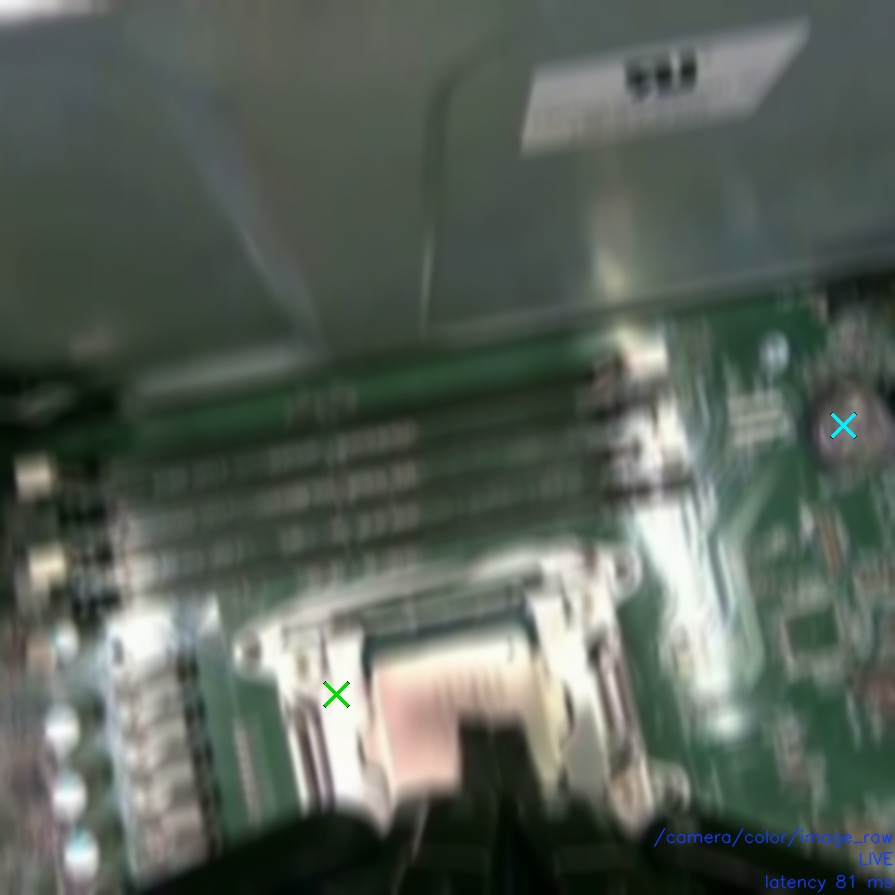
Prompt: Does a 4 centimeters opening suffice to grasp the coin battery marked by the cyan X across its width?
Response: yep

